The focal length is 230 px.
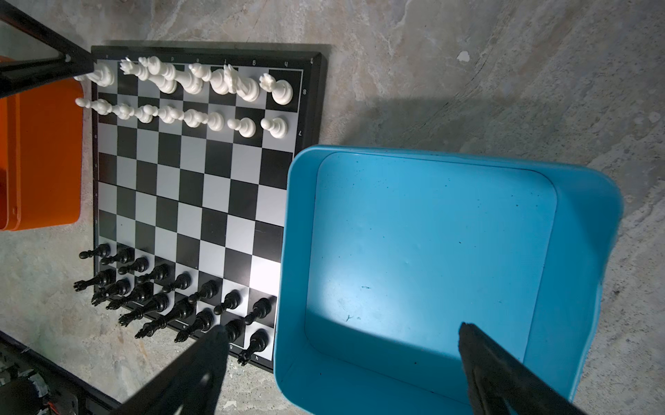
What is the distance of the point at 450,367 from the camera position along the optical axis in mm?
196

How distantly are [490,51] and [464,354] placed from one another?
188mm

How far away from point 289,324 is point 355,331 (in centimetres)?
6.4

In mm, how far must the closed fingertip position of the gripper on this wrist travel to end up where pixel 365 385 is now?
146

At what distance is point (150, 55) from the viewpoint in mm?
238

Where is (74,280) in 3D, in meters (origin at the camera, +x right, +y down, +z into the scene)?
(-0.387, 0.103, 0.337)

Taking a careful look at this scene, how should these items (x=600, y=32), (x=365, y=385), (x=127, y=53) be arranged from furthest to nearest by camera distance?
(x=127, y=53) → (x=365, y=385) → (x=600, y=32)

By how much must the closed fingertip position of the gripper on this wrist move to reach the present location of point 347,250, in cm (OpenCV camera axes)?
(0.6, -1.1, 11.7)

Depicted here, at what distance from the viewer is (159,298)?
25.7 cm

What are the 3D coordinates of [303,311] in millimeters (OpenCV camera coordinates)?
(-37, 98, 226)

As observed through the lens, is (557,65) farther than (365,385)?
No

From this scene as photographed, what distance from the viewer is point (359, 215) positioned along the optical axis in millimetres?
205

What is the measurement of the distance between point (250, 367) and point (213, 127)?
243 mm

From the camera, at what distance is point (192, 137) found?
9.14 inches

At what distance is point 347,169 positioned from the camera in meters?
0.20

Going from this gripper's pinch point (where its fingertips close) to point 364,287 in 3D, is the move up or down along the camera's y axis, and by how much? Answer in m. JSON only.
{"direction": "down", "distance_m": 0.020}

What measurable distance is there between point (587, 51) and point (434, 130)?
0.10 meters

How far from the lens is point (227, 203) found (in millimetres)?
228

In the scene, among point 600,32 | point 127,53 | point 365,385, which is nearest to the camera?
point 600,32

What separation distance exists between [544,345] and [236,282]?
25.4 cm

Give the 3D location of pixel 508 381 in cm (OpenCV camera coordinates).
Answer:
(4.7, 4.8, 6.7)

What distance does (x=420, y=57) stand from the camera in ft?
0.60

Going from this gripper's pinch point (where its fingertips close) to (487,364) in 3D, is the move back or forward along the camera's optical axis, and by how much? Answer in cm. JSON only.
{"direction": "back", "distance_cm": 1.9}

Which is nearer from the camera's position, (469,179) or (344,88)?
(469,179)

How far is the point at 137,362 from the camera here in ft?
1.04

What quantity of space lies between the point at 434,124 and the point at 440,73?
0.118ft

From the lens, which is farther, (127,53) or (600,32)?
(127,53)
